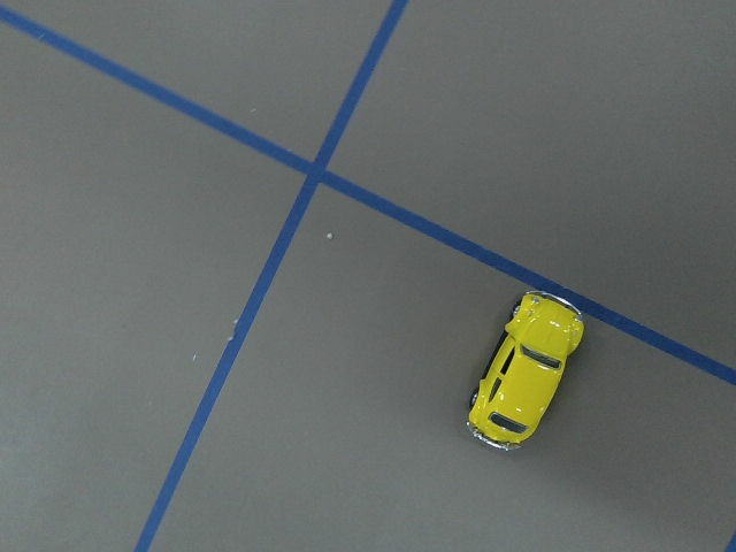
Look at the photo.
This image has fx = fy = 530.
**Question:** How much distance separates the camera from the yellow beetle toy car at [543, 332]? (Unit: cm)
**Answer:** 35.4 cm.

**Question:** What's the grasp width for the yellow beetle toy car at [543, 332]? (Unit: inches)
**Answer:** 1.8 in.

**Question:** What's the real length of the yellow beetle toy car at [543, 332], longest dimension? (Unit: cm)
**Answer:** 11.3 cm.

